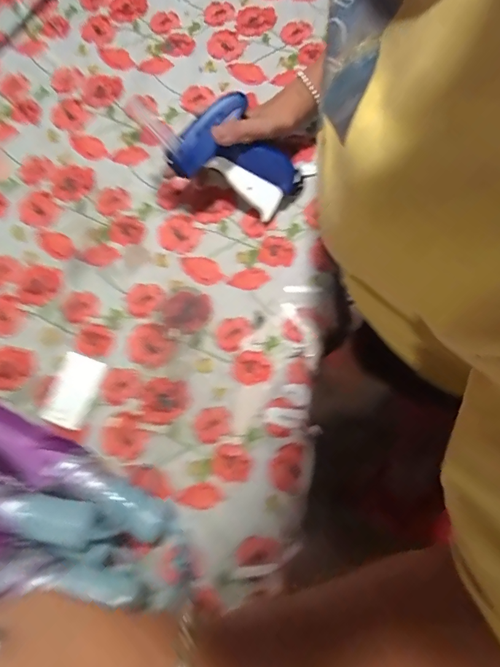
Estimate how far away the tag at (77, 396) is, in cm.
40.0
